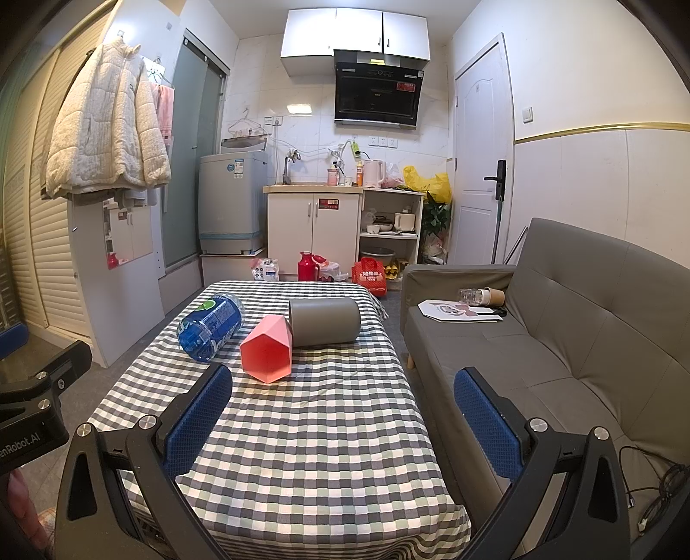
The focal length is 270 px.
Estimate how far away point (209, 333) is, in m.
0.315
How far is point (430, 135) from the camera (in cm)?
204.7
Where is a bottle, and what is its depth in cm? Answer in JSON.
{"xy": [214, 322], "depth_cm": 33.4}
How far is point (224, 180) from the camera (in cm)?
172.4
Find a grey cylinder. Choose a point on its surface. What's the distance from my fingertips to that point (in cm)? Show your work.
Where the fingertips would meet: pixel (347, 362), depth ≈ 12.9 cm
Grey cylinder: pixel (319, 322), depth ≈ 37.0 cm
Forward = object depth - fingertip depth = 37.0 - 12.9 = 24.1 cm
Right of the fingertips ≈ -3.6 cm
Down from the fingertips ≈ 0.9 cm
Total distance = √(forward² + right² + down²) = √(24.1² + (-3.6)² + 0.9²) = 24.4 cm
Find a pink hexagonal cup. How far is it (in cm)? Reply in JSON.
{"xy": [267, 349], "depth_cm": 29.9}
